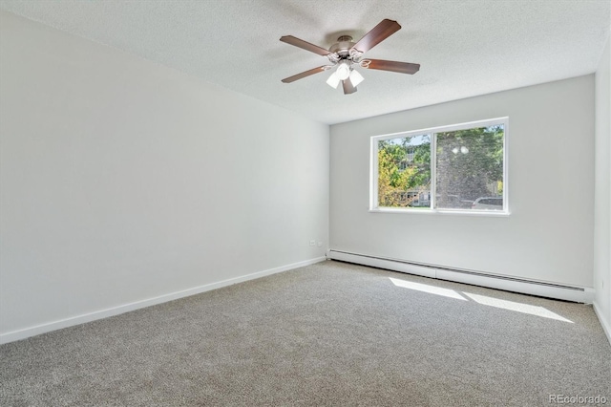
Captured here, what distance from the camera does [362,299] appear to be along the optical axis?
324 cm

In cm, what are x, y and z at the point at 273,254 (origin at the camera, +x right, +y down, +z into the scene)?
(-48, 77, 434)

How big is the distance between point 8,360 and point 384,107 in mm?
4728

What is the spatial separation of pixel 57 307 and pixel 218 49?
2.66 m

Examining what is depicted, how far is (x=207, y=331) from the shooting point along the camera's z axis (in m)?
2.43

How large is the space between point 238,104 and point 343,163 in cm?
220

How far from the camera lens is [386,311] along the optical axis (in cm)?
289

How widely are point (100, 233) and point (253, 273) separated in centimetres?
194

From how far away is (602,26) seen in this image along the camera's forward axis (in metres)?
2.28

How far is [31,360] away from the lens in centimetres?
196

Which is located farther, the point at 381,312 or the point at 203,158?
the point at 203,158

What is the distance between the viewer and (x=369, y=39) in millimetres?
2088

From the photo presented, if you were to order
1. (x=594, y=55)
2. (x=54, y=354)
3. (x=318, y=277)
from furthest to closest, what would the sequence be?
(x=318, y=277) → (x=594, y=55) → (x=54, y=354)

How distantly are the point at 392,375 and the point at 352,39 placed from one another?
2601 mm

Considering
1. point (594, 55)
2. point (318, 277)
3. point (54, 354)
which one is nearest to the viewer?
point (54, 354)

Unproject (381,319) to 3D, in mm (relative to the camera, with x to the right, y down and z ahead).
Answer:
(710, 1084, 2691)

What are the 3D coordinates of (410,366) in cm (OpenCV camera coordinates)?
(71, 109, 193)

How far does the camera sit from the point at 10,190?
2211mm

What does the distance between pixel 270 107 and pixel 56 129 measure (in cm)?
255

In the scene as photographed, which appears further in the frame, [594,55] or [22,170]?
[594,55]

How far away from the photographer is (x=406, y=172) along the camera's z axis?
4648mm

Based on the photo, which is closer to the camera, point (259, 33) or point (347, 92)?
point (259, 33)

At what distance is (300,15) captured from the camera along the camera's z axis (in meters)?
2.20
